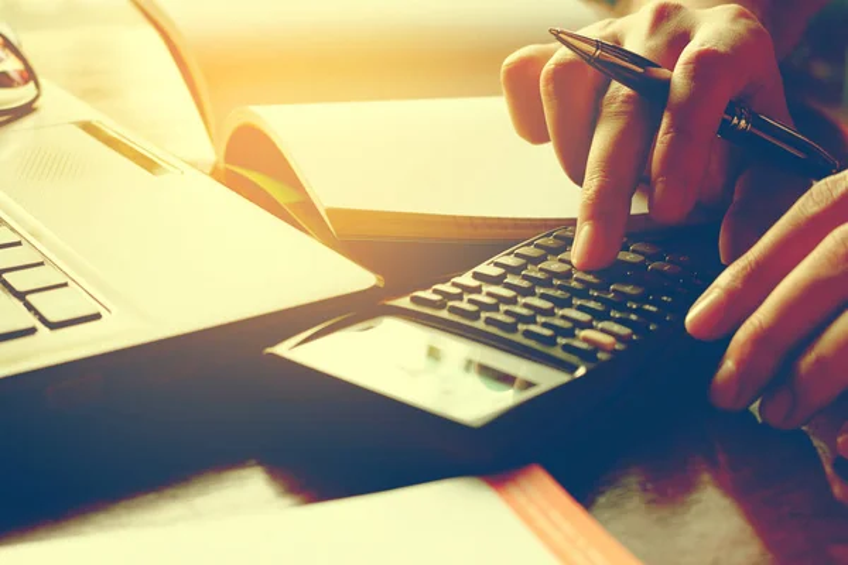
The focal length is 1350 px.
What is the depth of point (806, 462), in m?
0.338
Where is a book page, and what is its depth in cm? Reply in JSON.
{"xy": [423, 161], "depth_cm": 47.6}
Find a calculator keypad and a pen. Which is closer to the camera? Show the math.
Calculator keypad: at (571, 298), depth ≈ 37.5 cm
Pen: at (732, 116), depth ≈ 43.7 cm
Depths: 37.5 < 43.7
Answer: calculator keypad
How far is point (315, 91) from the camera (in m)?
0.647
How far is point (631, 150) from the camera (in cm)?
43.3
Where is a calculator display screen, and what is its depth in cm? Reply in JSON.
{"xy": [427, 369], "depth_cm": 34.1}
